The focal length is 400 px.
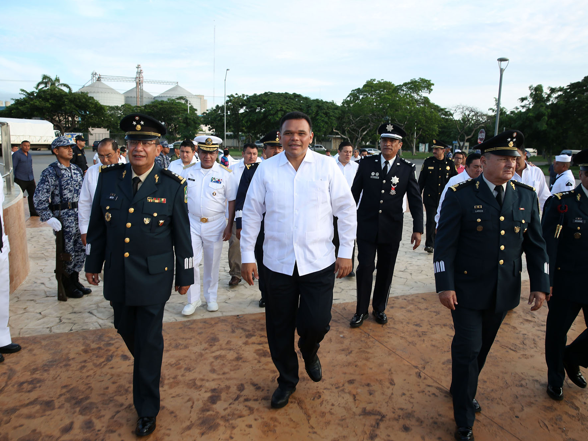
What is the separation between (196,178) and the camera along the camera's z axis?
15.8 ft

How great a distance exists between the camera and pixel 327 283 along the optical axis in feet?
10.0

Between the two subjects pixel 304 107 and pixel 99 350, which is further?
pixel 304 107

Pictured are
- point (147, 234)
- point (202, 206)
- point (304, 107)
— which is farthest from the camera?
point (304, 107)

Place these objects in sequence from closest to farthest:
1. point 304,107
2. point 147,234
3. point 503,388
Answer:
1. point 147,234
2. point 503,388
3. point 304,107

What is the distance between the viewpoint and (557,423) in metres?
2.88

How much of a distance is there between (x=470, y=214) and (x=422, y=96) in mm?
49100

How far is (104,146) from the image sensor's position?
555cm

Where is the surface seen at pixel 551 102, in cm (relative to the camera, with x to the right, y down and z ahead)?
(2242, -1032, 3457)

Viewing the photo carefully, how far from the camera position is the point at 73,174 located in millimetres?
5312

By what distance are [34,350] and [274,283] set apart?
2606 mm

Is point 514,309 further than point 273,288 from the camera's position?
Yes

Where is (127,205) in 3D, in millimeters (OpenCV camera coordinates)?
(-1154, -104, 2781)

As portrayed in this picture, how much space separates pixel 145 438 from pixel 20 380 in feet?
4.71

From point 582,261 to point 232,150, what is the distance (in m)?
54.1

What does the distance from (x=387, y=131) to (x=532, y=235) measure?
85.9 inches

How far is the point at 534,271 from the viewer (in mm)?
2924

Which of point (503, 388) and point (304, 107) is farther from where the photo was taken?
point (304, 107)

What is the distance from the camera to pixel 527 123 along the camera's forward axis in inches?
1353

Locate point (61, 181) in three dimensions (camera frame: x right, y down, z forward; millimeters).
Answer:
(-2988, -498, 5157)

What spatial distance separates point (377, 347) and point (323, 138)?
1997 inches

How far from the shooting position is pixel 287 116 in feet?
9.99

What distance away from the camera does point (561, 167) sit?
647cm
